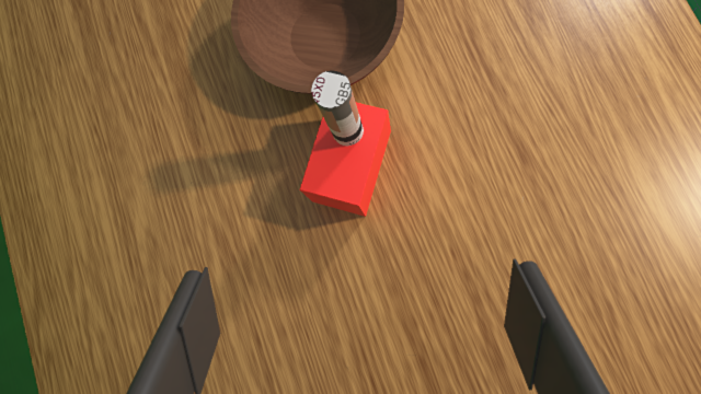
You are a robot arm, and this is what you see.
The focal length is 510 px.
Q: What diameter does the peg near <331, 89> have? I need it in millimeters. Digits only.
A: 20
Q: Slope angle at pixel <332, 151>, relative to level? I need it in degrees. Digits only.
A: 0
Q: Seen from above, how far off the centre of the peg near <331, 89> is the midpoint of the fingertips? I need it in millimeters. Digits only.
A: 109
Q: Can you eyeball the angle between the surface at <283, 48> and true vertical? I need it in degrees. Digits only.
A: 49
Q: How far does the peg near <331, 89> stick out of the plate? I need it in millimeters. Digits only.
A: 70
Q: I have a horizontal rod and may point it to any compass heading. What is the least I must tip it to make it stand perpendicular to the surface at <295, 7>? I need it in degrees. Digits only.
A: 50
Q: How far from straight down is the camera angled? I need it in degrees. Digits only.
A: 13
